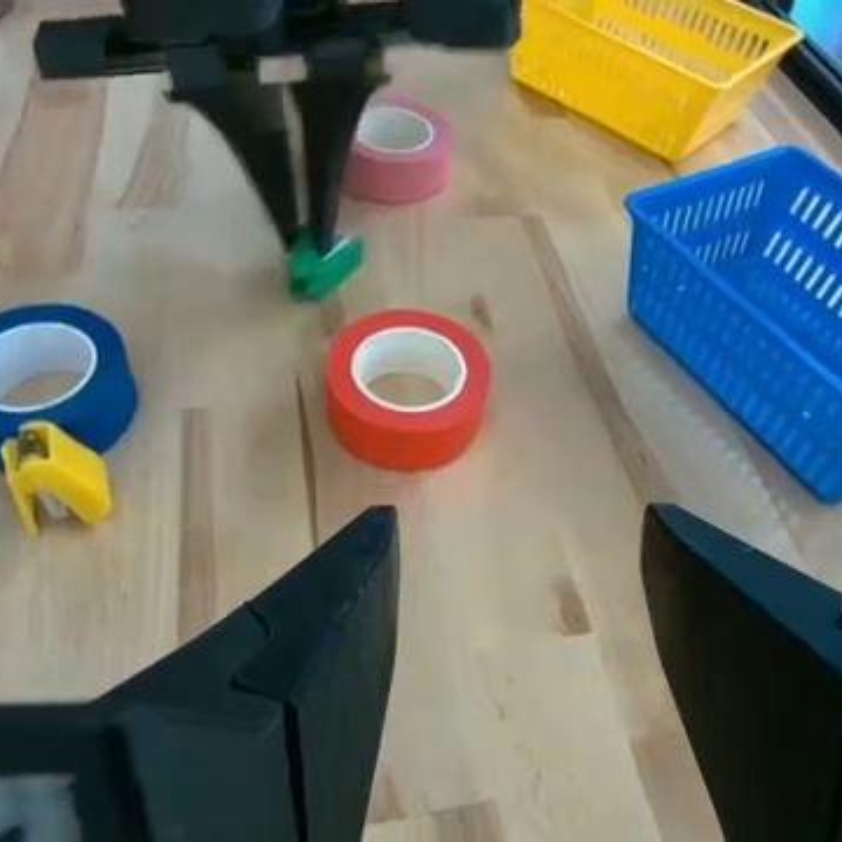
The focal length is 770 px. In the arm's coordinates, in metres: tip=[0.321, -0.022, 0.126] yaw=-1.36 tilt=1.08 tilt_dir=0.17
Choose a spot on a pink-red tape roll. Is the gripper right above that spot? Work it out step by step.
Pink-red tape roll: pixel (401, 150)
Where the gripper would land: (467, 807)
Error right in the picture ~ -0.035 m
Error up in the picture ~ 0.287 m
Picture right, in the arm's axes = (cos(yaw), sin(yaw)) = (cos(-1.36), sin(-1.36)) = (0.209, -0.978)
Picture up, in the arm's axes = (-sin(yaw), cos(yaw)) = (0.978, 0.209)
Move = error right * picture right + error up * picture up = -0.035 * (0.209, -0.978) + 0.287 * (0.978, 0.209) = (0.273, 0.094) m
Target = tip + move = (0.321, -0.022) + (0.273, 0.094) = (0.594, 0.072) m
Distance to move = sqrt(0.273**2 + 0.094**2) = 0.289 m
Lined up (within 0.02 m)? 0.289 >= 0.02, so no
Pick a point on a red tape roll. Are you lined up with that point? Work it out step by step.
Red tape roll: pixel (405, 436)
Where the gripper would land: (467, 807)
Error right in the picture ~ -0.023 m
Error up in the picture ~ 0.112 m
Picture right, in the arm's axes = (cos(yaw), sin(yaw)) = (cos(-1.36), sin(-1.36)) = (0.209, -0.978)
Picture up, in the arm's axes = (-sin(yaw), cos(yaw)) = (0.978, 0.209)
Move = error right * picture right + error up * picture up = -0.023 * (0.209, -0.978) + 0.112 * (0.978, 0.209) = (0.105, 0.046) m
Target = tip + move = (0.321, -0.022) + (0.105, 0.046) = (0.426, 0.024) m
Distance to move = sqrt(0.105**2 + 0.046**2) = 0.115 m
Lined up (within 0.02 m)? 0.115 >= 0.02, so no
